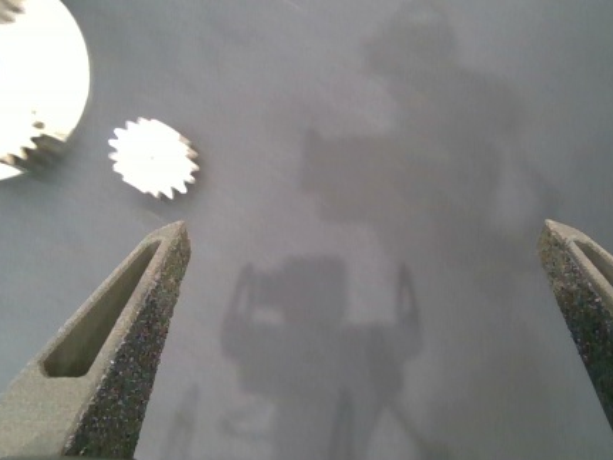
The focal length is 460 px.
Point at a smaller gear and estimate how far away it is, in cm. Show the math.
Location: (154, 155)
Edge pixels: (115, 135), (192, 181)
Apparent size = √((192 - 115)² + (181 - 135)²) = 90 px
Actual size ≈ 5.3 cm
Distance = focal length · actual size / apparent size = 460 · 5.3 / 90 = 27.1 cm
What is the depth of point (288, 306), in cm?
30.6
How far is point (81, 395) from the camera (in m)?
0.072
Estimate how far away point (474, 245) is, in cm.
30.9
